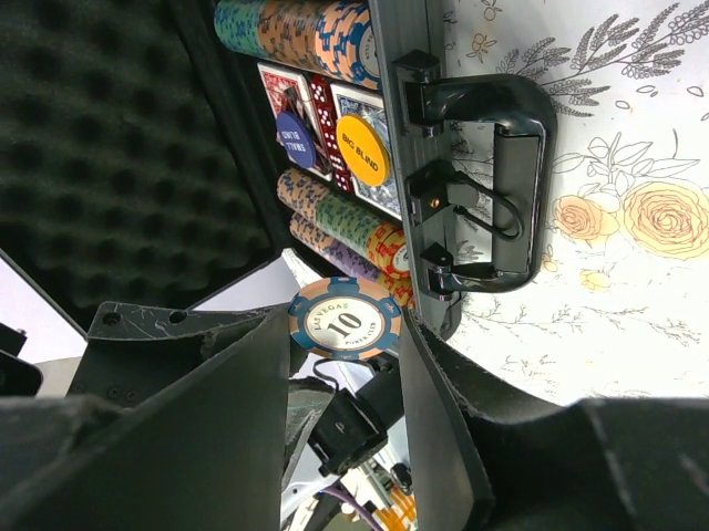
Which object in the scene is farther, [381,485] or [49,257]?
[381,485]

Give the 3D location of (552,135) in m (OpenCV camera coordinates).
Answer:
(0.089, -0.059, 0.193)

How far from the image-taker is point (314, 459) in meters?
0.491

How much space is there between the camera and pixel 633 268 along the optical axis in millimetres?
210

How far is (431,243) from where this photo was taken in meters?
0.278

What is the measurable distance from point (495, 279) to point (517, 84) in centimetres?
11.7

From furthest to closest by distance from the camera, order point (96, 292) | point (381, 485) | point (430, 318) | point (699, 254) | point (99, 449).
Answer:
1. point (381, 485)
2. point (96, 292)
3. point (430, 318)
4. point (699, 254)
5. point (99, 449)

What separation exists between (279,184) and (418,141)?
0.214 meters

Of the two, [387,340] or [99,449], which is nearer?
[99,449]

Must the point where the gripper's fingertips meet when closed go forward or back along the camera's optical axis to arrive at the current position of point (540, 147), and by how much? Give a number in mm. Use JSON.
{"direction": "forward", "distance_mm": 46}

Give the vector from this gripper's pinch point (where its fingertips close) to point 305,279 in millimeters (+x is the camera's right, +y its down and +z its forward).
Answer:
(-76, 2, 566)

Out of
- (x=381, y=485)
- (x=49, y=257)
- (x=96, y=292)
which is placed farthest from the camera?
(x=381, y=485)

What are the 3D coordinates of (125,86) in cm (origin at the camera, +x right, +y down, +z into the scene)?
(-17.8, -14.2, 33.8)

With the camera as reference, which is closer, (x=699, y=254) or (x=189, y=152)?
(x=699, y=254)

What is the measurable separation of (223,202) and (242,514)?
1.277ft

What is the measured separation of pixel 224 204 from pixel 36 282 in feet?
0.570

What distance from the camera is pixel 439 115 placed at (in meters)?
0.202

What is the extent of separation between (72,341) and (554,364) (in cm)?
66.5

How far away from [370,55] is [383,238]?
0.134m

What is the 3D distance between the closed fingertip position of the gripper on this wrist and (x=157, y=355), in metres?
0.107

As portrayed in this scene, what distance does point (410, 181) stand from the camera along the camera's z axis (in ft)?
0.767

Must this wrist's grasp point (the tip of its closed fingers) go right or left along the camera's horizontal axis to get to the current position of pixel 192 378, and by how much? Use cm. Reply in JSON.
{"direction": "left", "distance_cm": 2.7}

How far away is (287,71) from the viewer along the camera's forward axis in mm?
318

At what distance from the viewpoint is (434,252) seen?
275mm

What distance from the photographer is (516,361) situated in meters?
0.343

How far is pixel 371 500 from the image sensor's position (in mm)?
1467

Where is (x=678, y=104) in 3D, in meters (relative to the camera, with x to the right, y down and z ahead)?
(0.119, -0.059, 0.156)
